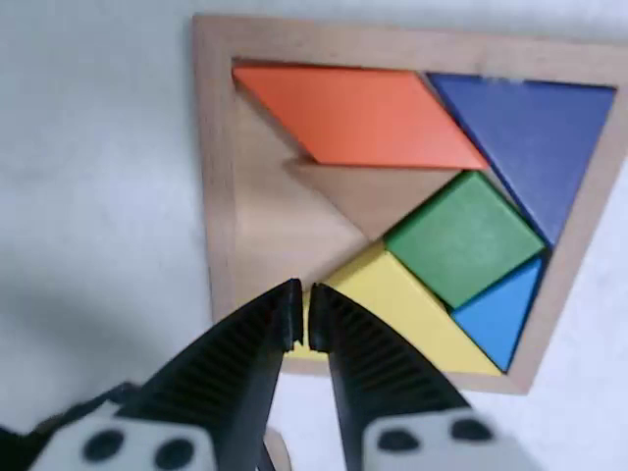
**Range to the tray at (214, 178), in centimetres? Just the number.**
17

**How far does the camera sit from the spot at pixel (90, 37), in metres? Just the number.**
0.15

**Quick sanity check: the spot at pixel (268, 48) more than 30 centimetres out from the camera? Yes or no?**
no

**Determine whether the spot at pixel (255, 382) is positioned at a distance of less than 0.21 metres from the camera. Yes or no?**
yes

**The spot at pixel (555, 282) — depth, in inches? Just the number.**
7

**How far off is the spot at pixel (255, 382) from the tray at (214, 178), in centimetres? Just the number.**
9

